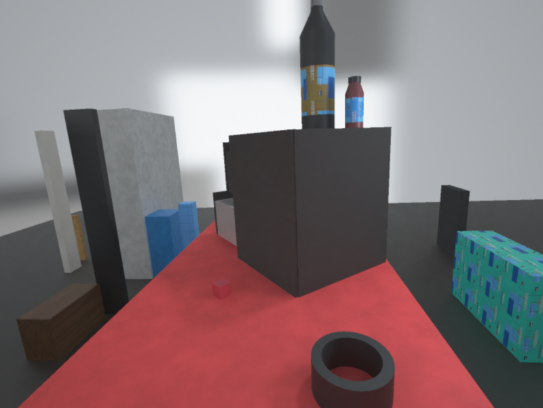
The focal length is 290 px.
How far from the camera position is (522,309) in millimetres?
1480

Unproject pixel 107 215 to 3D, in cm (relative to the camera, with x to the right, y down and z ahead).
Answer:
(-111.0, 8.0, 195.4)

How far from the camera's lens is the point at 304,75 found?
721mm

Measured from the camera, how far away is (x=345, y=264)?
0.671 metres

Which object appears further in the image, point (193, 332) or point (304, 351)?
point (193, 332)

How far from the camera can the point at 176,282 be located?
700 mm

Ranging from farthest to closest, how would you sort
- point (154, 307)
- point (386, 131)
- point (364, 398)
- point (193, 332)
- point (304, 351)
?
1. point (386, 131)
2. point (154, 307)
3. point (193, 332)
4. point (304, 351)
5. point (364, 398)

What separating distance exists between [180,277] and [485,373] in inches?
64.41

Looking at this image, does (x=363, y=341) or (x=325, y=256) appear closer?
(x=363, y=341)

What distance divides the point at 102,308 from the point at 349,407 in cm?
220.4

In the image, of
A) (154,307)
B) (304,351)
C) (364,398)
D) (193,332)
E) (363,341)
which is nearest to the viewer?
(364,398)

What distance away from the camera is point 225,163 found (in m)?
0.857

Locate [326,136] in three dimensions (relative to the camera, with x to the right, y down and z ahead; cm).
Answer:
(11.1, -13.6, 57.9)

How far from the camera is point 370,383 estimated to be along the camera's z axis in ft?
1.081

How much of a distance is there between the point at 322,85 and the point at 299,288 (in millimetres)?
484

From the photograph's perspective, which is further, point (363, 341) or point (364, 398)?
point (363, 341)

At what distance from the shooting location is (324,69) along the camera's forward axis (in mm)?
701

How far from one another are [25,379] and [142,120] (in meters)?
1.973

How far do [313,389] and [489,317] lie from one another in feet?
6.331

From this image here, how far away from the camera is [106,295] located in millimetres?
2092

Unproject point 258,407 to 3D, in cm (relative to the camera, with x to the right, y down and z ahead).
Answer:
(-1.7, 25.4, 36.0)

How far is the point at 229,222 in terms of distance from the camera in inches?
35.43

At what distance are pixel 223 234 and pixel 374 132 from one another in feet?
1.847
